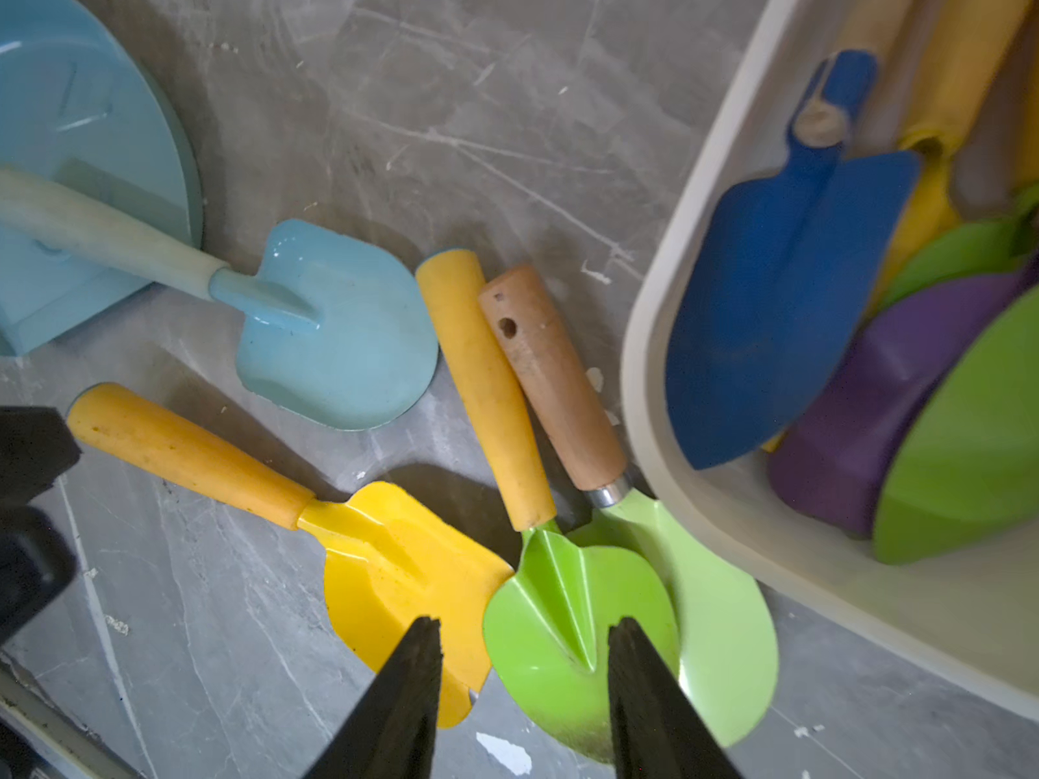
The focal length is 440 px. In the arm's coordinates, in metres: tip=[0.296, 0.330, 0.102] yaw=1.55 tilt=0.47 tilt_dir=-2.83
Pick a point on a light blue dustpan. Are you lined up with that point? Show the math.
Light blue dustpan: pixel (12, 82)
Spot straight below the gripper: (547, 537)
Offset right in the picture: about -0.254 m
Offset up in the picture: about 0.182 m
Picture right, in the arm's axes = (cos(yaw), sin(yaw)) = (cos(1.55), sin(1.55)) = (0.021, 1.000)
Picture up, in the arm's axes = (-sin(yaw), cos(yaw)) = (-1.000, 0.021)
Move = offset right * picture right + offset up * picture up = -0.254 * (0.021, 1.000) + 0.182 * (-1.000, 0.021) = (-0.187, -0.250) m
New position = tip + move = (0.296, 0.330) + (-0.187, -0.250) = (0.109, 0.080) m
Length of the move = sqrt((-0.187)^2 + (-0.250)^2) = 0.312 m
Lined up (within 0.02 m)? 0.312 >= 0.02, so no
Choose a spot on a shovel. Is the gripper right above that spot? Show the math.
Shovel: pixel (406, 569)
Spot straight below the gripper: (547, 537)
Offset right in the picture: about -0.063 m
Offset up in the picture: about -0.023 m
Picture right, in the arm's axes = (cos(yaw), sin(yaw)) = (cos(1.55), sin(1.55)) = (0.021, 1.000)
Picture up, in the arm's axes = (-sin(yaw), cos(yaw)) = (-1.000, 0.021)
Move = offset right * picture right + offset up * picture up = -0.063 * (0.021, 1.000) + (-0.023) * (-1.000, 0.021) = (0.022, -0.063) m
New position = tip + move = (0.296, 0.330) + (0.022, -0.063) = (0.318, 0.267) m
Length of the move = sqrt(0.022^2 + (-0.063)^2) = 0.067 m
Lined up (within 0.02 m)? 0.067 >= 0.02, so no
